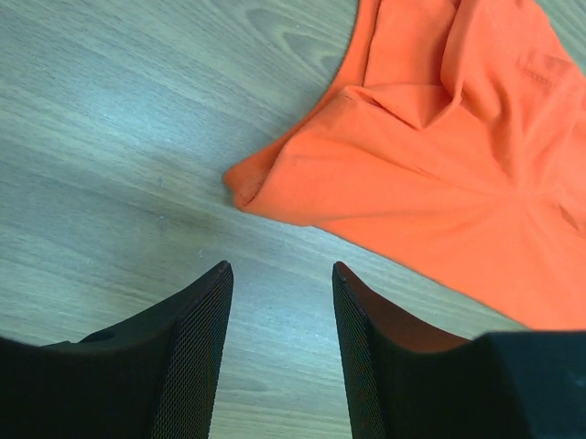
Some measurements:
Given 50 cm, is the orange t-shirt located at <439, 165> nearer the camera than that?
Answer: yes
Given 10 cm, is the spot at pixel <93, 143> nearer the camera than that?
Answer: no
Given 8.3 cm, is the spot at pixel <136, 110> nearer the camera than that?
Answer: no
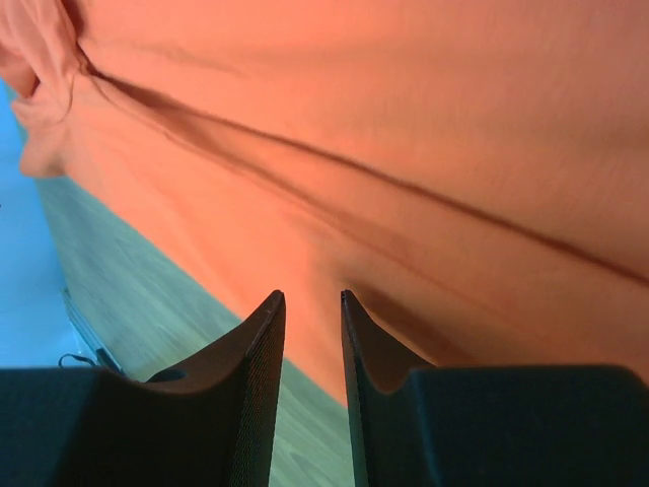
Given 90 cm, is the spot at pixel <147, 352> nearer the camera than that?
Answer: yes
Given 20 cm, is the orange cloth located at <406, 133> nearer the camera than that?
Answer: yes
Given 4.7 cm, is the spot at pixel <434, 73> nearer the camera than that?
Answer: no
